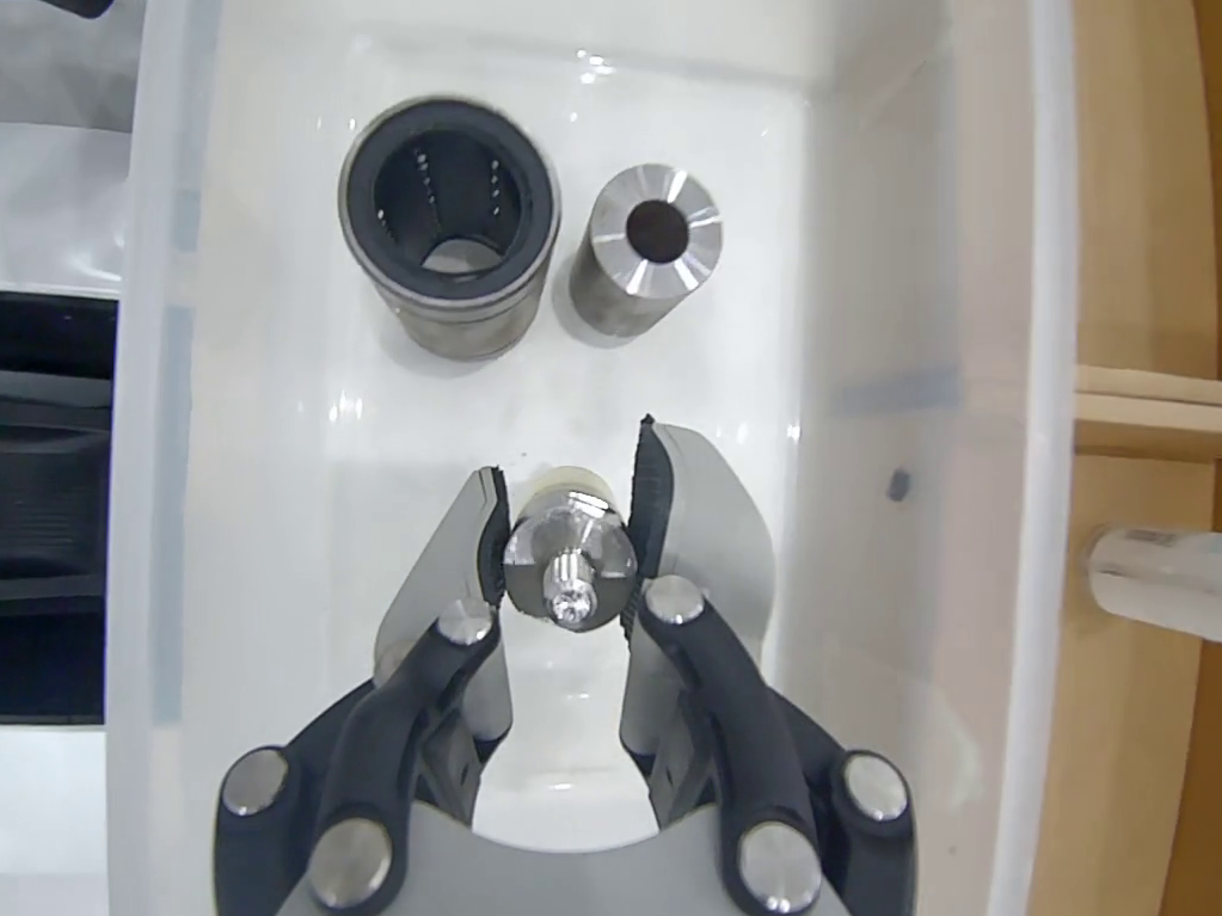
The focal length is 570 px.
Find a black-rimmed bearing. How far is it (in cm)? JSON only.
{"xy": [448, 198], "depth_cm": 16.8}
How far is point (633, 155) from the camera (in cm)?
20.9
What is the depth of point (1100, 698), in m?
0.24
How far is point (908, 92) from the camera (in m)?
0.17
